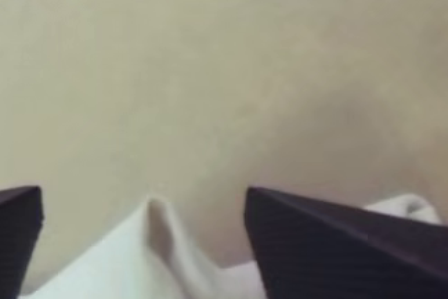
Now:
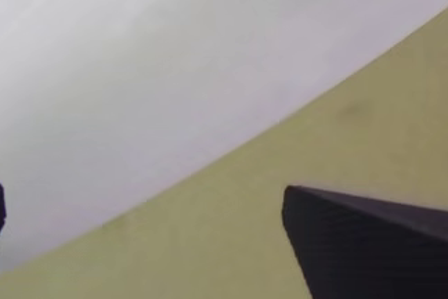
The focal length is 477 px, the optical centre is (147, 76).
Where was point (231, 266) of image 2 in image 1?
[72, 139]
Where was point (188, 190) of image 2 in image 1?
[14, 4]
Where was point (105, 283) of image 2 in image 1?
out of view
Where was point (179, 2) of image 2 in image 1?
out of view
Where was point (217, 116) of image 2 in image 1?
out of view
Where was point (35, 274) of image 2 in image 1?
out of view
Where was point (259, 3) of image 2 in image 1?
out of view
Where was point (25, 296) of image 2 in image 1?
out of view
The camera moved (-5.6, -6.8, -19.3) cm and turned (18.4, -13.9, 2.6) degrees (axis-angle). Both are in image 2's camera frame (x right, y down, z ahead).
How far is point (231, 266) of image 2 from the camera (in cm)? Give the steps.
Same point in image 1: (72, 139)
Lens distortion: too large to triangulate
Depth ≈ 41.2 cm
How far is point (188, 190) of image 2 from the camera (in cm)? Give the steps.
Same point in image 1: (14, 4)
Lens distortion: too large to triangulate
Depth ≈ 50.8 cm
